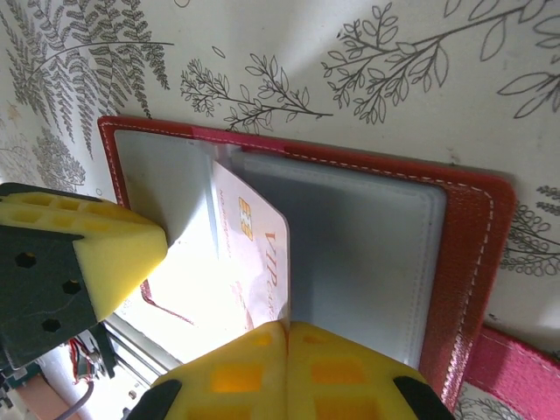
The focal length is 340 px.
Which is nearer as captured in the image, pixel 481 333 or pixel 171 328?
pixel 481 333

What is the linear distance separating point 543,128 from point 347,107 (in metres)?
0.042

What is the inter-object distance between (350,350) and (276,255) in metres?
0.033

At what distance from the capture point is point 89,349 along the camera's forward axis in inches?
13.13

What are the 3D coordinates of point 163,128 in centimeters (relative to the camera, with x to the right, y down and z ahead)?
(-4.6, -3.2, 13.2)

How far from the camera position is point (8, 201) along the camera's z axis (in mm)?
132

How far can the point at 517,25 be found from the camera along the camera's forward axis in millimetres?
62

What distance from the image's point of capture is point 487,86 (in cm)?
6.8

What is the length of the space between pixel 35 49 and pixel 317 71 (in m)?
0.167

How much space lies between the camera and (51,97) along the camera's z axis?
0.184 meters

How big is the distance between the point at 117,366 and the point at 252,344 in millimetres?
319

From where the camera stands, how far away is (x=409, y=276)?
0.090 meters

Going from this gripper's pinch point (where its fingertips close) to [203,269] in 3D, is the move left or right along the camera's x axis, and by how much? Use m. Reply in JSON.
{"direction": "left", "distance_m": 0.036}

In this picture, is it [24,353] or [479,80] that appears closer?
[479,80]

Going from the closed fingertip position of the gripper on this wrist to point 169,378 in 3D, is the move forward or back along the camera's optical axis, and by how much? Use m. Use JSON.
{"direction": "back", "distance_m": 0.029}

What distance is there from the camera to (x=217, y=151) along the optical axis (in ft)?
0.386

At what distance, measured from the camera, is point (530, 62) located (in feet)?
0.205

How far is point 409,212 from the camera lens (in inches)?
3.29

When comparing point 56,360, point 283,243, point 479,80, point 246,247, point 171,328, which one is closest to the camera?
point 479,80

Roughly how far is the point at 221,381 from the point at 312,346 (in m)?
0.021

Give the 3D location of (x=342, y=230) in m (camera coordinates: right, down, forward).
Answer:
(0.017, 0.006, 0.099)

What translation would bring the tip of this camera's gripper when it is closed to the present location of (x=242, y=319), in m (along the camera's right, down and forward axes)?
(-0.018, 0.012, 0.053)

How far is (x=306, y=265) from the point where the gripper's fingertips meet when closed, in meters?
0.026

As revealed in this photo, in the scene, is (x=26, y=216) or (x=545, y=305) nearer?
(x=545, y=305)

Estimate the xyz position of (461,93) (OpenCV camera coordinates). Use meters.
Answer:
(0.038, -0.024, 0.071)

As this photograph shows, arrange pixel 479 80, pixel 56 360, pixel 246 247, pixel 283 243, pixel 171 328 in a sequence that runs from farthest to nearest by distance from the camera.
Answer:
pixel 56 360, pixel 171 328, pixel 246 247, pixel 283 243, pixel 479 80

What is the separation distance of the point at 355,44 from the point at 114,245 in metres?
0.110
